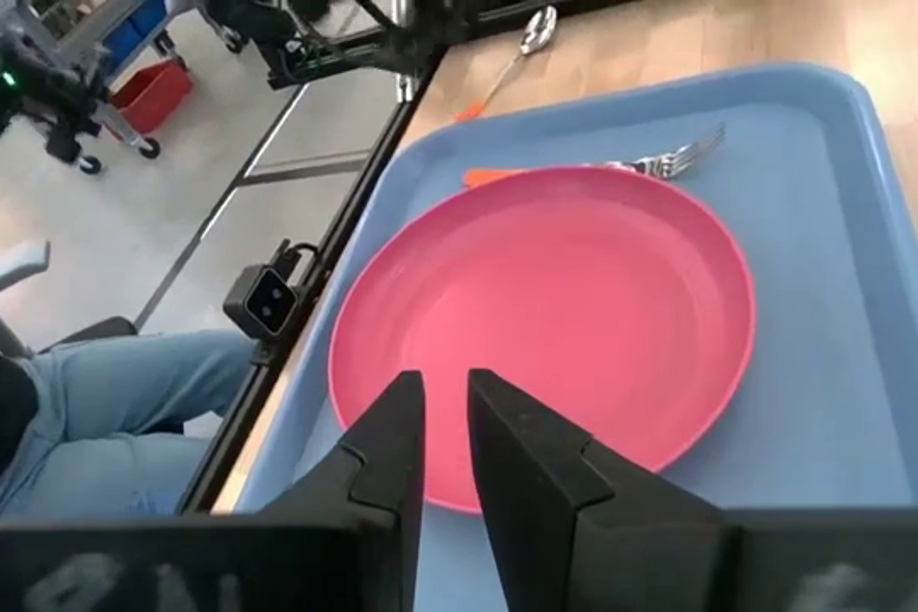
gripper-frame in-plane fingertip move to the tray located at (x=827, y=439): 0.18 m right; 0.09 m down
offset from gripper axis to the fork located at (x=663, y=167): 0.17 m right; 0.01 m up
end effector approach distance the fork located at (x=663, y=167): 0.30 m
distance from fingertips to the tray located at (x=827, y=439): 0.23 m
